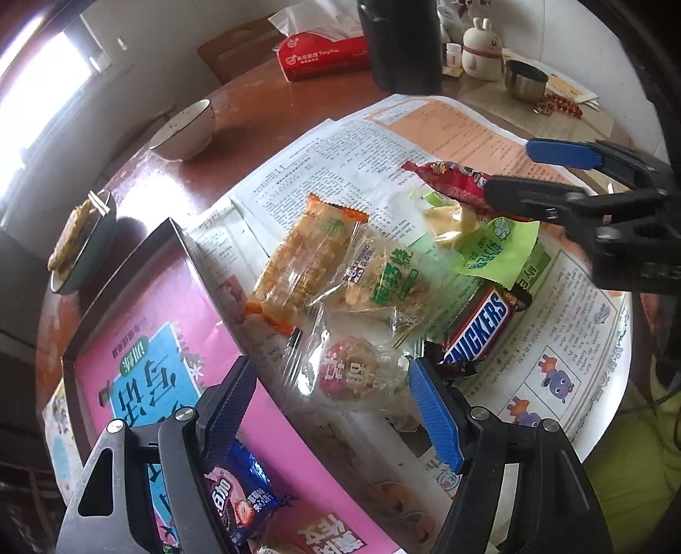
the orange-ended cracker pack seen at (302,260) depth (from camera) - 160 mm
deeper object, the green chip bag seen at (490,247) vs point (229,167) - Point (229,167)
Euclidean the round cookie pack seen at (349,371)–the newspaper seen at (324,171) - 182 mm
the newspaper seen at (324,171) distance from lens - 221 mm
the blue strawberry snack seen at (238,494) depth estimate - 99 mm
point (450,272) camera depth - 144 mm
range delta the pink-lined tray seen at (141,324) minus the round cookie pack seen at (349,371) - 76 mm
point (450,390) depth value - 87 mm
